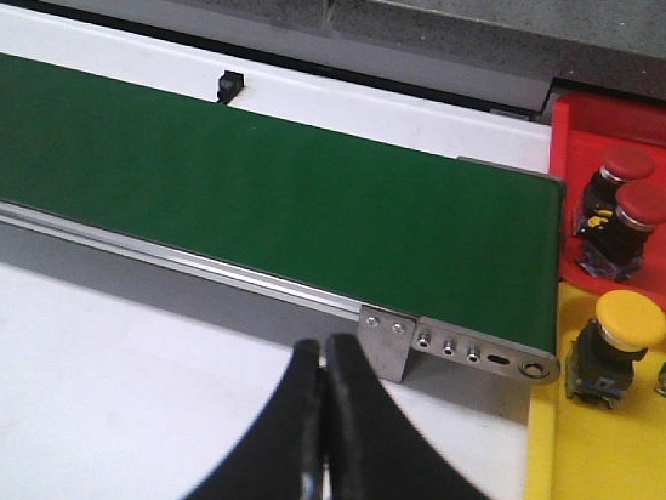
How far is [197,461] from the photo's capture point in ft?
1.153

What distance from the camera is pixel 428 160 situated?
43.5 cm

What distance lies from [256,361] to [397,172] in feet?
0.534

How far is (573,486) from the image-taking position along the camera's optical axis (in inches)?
13.89

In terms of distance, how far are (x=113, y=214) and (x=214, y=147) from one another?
8.9cm

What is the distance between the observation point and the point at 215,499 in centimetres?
6.6

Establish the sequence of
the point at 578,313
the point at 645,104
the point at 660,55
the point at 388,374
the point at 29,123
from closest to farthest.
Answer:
the point at 388,374 < the point at 578,313 < the point at 29,123 < the point at 660,55 < the point at 645,104

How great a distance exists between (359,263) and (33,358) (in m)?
0.223

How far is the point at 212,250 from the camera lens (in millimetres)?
367

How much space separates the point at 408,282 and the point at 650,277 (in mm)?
219

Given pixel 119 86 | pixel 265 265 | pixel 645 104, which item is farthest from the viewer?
pixel 645 104

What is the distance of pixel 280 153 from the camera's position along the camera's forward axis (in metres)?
0.432

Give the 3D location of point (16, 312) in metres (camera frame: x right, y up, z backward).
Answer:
(-0.220, -0.043, -0.418)

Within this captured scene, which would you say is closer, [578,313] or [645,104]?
[578,313]

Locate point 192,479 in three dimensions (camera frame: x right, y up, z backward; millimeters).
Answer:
(-80, -129, -345)

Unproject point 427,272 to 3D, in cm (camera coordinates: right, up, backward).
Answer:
(5.8, -1.4, -36.6)

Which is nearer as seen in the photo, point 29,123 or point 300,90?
point 29,123

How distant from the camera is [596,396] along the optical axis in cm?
37.9

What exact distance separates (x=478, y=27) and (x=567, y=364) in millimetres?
315

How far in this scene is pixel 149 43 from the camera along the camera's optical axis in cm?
66.1

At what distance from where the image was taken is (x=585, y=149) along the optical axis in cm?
56.5

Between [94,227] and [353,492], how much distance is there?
34.8 cm
